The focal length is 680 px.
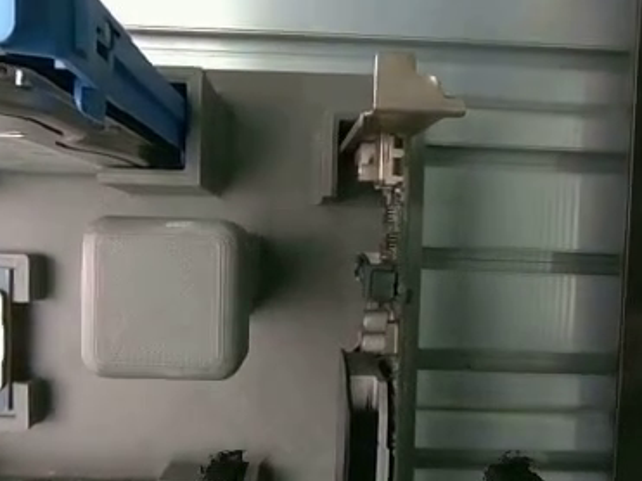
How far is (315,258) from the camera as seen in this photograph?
26.1cm

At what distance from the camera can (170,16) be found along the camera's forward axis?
0.874 feet

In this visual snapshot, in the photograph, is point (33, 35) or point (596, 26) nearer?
point (33, 35)

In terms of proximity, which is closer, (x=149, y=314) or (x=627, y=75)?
(x=149, y=314)

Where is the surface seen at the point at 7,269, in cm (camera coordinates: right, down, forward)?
(-11.3, 1.1, 24.7)

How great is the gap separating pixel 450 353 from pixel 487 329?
17 mm

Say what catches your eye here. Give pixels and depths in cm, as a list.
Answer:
- grey holder (281,288): 26.1 cm
- silvery bracket (405,96): 14.0 cm

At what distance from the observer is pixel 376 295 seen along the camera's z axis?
0.190 meters

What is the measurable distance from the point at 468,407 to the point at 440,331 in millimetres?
32

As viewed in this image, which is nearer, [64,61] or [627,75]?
[64,61]

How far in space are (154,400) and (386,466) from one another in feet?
0.365

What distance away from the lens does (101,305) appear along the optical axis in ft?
0.392

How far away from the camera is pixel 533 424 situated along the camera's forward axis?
0.265 meters

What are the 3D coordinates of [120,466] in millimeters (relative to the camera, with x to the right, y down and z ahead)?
(-77, 87, 258)

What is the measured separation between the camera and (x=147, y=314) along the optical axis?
0.119 meters

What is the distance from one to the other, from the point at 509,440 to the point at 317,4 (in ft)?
0.610

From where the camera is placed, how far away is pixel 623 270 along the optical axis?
251 mm

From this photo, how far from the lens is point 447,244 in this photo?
0.265 m
